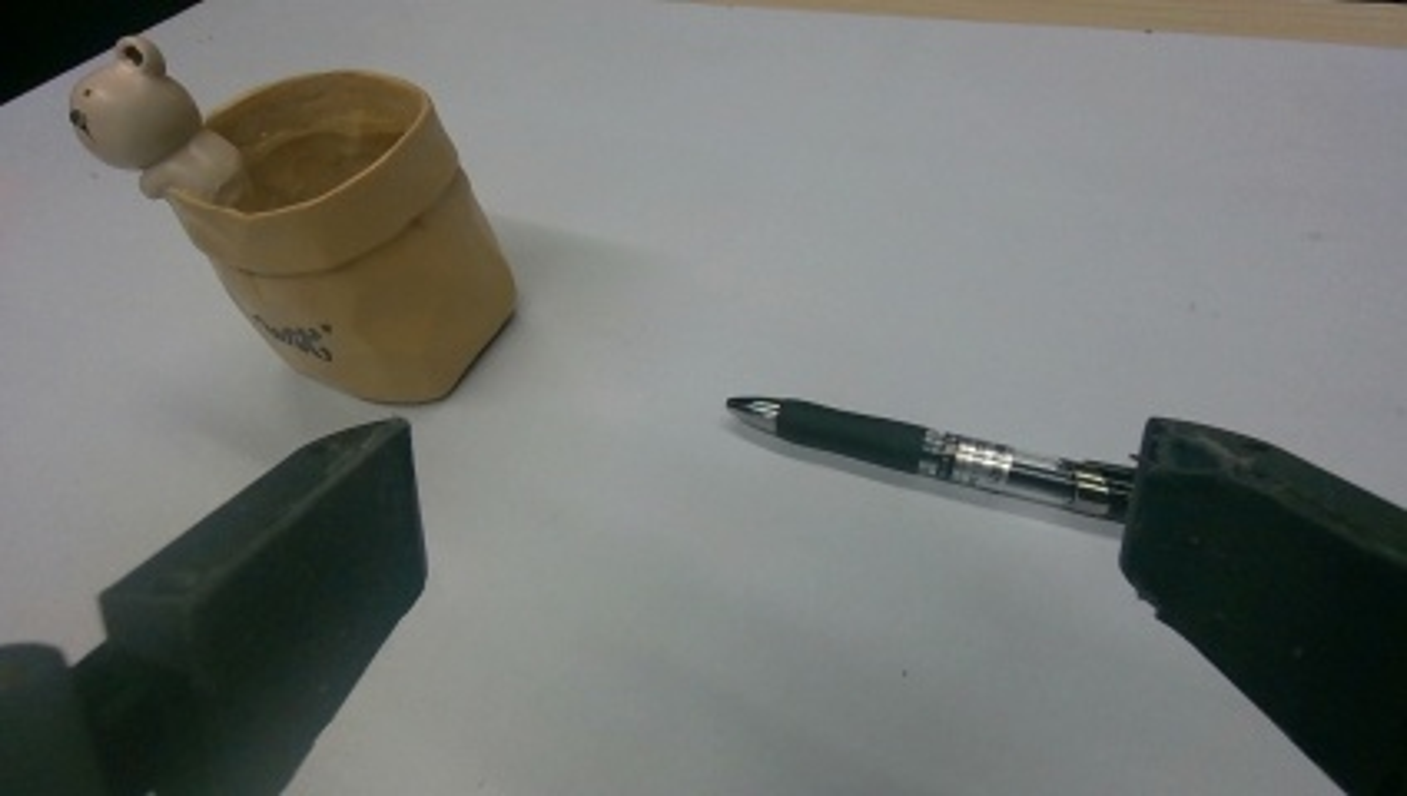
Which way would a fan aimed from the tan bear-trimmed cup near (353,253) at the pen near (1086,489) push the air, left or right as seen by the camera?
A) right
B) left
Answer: A) right
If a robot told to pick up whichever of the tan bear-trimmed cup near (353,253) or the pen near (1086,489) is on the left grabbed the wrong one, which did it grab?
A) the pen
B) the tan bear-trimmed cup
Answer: A) the pen
